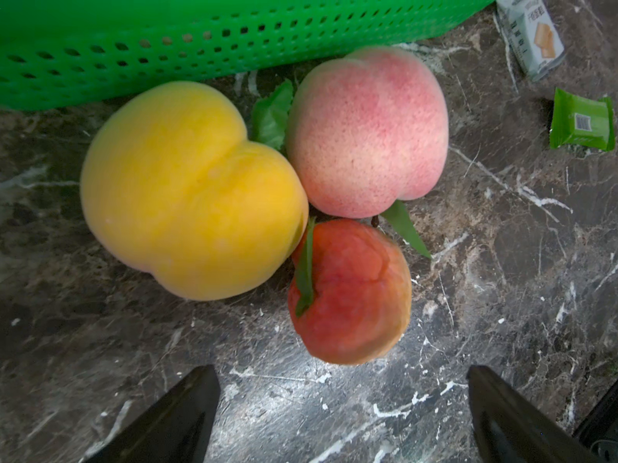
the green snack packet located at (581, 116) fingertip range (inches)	12.6
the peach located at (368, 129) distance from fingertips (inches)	3.5
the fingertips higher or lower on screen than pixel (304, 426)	higher
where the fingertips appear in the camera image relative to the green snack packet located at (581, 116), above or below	below
